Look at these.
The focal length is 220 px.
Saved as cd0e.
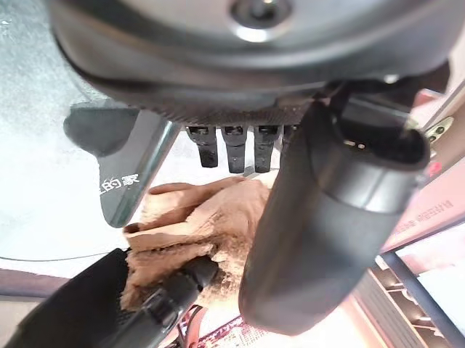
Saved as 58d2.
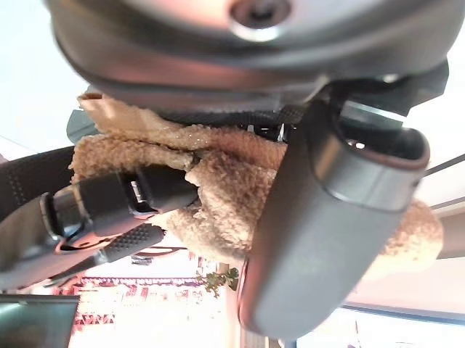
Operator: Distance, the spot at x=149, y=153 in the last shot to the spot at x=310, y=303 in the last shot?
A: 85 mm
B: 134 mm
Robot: A: 85 mm
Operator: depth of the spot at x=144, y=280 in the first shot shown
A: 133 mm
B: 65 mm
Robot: A: 133 mm
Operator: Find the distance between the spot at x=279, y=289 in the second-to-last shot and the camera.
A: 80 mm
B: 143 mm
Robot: A: 80 mm
